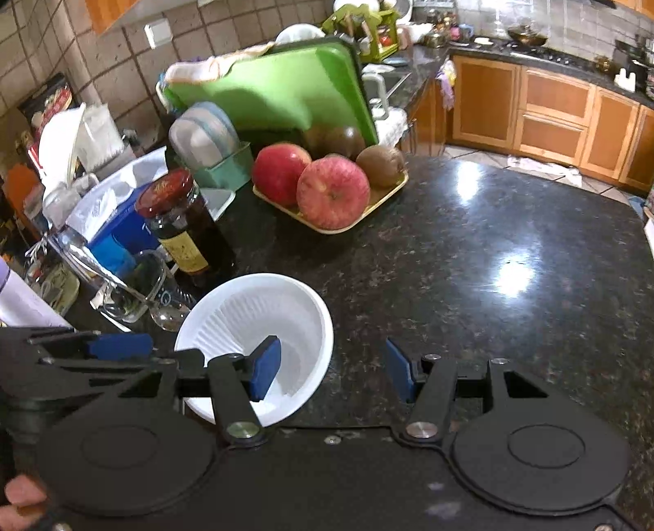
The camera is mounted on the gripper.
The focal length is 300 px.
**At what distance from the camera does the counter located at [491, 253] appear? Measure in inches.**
Roughly 11.4 inches.

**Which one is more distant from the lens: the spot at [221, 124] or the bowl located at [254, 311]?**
Farther: the spot at [221, 124]

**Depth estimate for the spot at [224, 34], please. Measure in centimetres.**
Around 80.9 centimetres.

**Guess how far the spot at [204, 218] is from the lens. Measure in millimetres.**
Close to 278 millimetres.

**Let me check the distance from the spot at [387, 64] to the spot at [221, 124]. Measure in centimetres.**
It comes to 129.8 centimetres.

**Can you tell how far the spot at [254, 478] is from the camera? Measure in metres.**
Maybe 0.043 metres.

